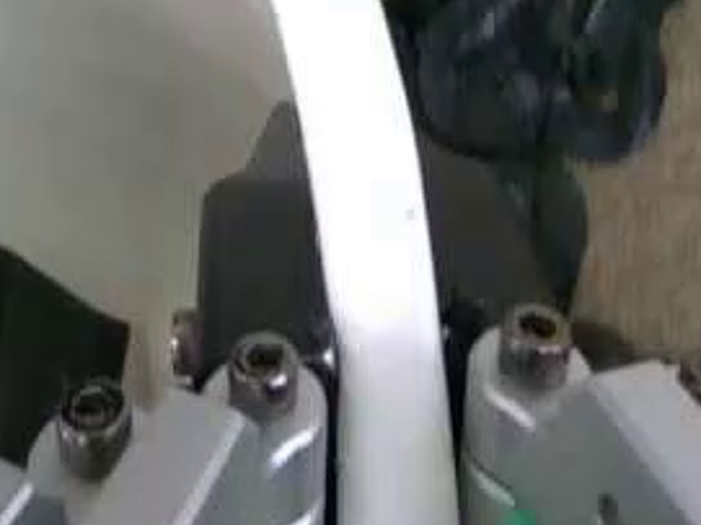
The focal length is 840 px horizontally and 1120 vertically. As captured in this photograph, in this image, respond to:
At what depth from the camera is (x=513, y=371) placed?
0.096m

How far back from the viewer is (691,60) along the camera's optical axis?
396mm

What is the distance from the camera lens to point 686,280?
1.226ft

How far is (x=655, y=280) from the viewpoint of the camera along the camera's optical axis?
376mm

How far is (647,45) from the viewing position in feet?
1.304

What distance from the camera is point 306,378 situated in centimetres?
9.4

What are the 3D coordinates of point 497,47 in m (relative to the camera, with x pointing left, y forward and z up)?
(-0.069, 0.412, 0.078)

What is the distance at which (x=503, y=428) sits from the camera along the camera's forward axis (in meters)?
0.094

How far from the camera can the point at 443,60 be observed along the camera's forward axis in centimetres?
42.2

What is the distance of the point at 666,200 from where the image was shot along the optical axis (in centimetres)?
38.4
